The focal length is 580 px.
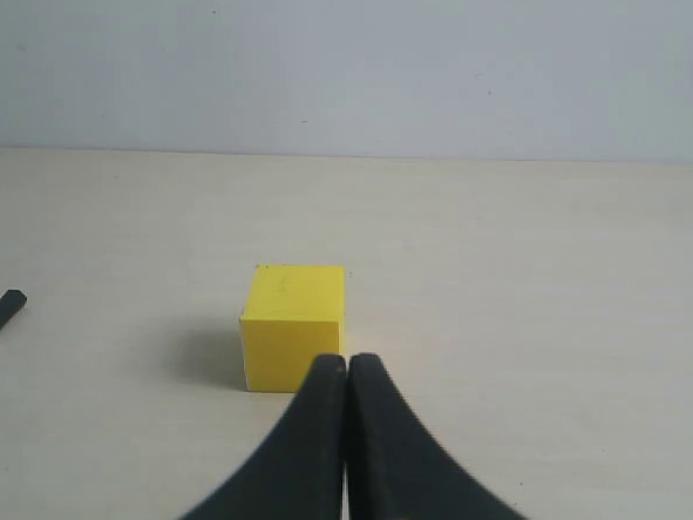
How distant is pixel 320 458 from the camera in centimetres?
7.9

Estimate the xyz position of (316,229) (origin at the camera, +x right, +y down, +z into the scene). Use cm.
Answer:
(-2.8, -2.8, 52.2)

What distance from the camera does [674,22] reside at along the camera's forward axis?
1.821 feet

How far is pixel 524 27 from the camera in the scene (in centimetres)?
56.6

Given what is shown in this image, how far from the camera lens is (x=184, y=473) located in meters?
0.307

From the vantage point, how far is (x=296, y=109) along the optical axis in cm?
63.2

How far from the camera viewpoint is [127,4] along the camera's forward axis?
58.9cm

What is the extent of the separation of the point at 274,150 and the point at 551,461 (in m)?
0.460

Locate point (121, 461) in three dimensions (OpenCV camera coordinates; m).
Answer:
(-0.119, 0.107, 0.314)

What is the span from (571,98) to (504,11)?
0.116 metres

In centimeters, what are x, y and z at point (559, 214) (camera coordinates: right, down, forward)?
(19.6, -4.2, 53.3)

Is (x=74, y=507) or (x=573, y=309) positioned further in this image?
(x=573, y=309)

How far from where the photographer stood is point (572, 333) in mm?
394

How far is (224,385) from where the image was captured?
36.1 cm

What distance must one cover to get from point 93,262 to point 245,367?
8.05 inches

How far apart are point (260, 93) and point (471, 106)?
22.8cm

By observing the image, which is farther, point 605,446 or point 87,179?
point 87,179

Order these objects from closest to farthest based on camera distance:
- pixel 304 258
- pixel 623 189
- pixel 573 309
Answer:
pixel 573 309 → pixel 304 258 → pixel 623 189

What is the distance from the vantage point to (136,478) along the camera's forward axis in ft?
0.998

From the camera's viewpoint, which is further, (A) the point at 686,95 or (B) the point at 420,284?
(A) the point at 686,95

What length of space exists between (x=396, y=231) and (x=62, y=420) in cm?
29.6

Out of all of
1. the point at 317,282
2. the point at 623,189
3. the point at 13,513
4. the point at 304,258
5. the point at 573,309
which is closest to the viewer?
the point at 13,513

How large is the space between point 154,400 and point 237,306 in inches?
3.80
